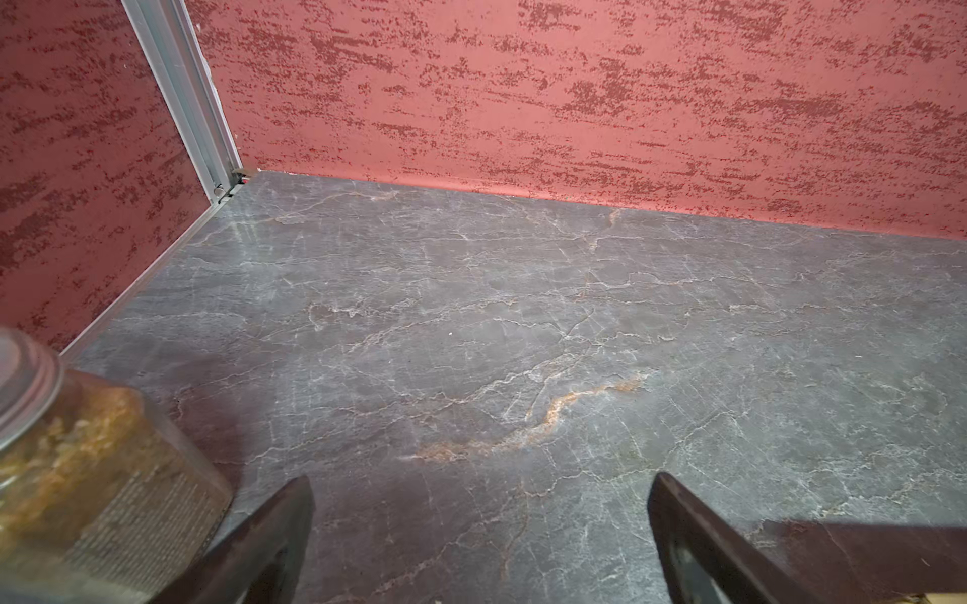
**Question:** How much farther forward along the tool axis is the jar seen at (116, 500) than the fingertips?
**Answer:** 1.1 centimetres forward.

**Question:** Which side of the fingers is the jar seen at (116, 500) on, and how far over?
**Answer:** Something like 11.7 centimetres to the left.

